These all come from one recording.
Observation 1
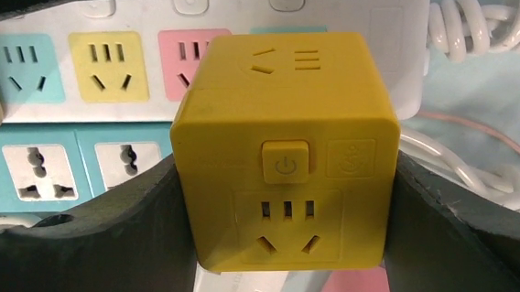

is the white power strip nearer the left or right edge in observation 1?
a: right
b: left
b
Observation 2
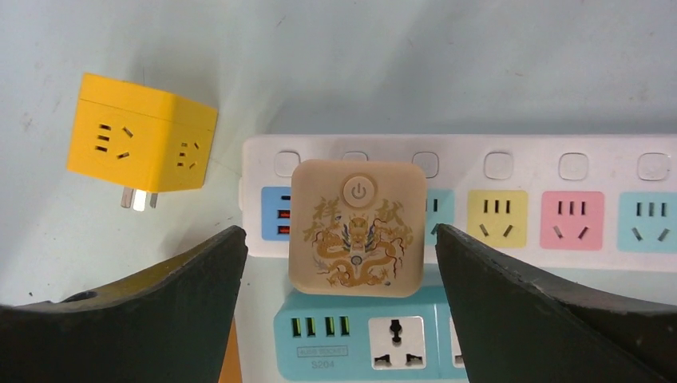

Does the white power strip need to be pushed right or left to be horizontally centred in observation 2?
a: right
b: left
b
